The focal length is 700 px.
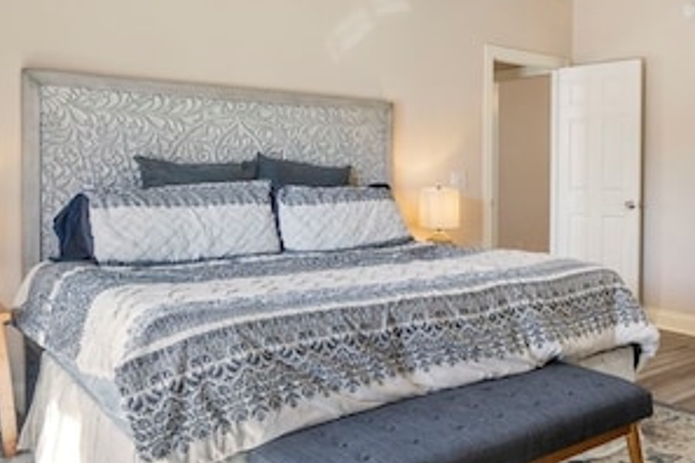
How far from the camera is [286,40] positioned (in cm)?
432

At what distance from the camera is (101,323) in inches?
96.7

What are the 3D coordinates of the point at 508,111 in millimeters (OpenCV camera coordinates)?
(1797, -1345, 7528)

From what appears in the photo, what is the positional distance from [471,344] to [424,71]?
2843mm

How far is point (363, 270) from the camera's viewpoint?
9.82ft

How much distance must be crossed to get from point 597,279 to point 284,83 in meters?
2.33

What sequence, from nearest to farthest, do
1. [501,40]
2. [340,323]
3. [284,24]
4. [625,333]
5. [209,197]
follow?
[340,323] → [625,333] → [209,197] → [284,24] → [501,40]

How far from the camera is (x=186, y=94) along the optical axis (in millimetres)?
3999

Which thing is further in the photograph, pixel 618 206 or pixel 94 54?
pixel 618 206

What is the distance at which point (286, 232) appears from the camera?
3.62 metres

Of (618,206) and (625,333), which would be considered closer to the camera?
(625,333)

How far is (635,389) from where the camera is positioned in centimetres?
225

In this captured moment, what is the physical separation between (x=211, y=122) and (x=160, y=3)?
2.23ft

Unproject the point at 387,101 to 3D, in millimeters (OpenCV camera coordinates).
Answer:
(277, -870, 4657)

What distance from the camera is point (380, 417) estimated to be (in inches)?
82.5

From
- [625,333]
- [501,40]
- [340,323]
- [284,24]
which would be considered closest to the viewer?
[340,323]

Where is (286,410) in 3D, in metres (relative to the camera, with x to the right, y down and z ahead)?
(-0.15, 0.50, 2.09)

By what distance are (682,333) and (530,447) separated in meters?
3.34

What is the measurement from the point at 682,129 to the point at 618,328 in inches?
99.3

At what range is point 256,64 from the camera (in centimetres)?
423

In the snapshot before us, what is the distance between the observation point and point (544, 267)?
2878 millimetres

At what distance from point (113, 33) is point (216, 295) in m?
2.03

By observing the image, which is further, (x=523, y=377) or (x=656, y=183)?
(x=656, y=183)
